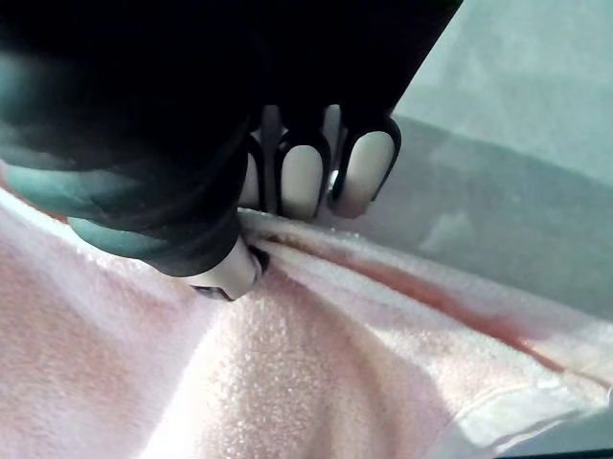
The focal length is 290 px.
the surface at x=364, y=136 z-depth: 8 centimeters
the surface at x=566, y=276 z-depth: 15 centimeters
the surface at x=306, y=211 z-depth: 9 centimeters
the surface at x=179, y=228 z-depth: 6 centimeters
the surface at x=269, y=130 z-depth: 8 centimeters
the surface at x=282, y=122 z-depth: 8 centimeters
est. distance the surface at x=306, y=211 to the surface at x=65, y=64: 7 centimeters
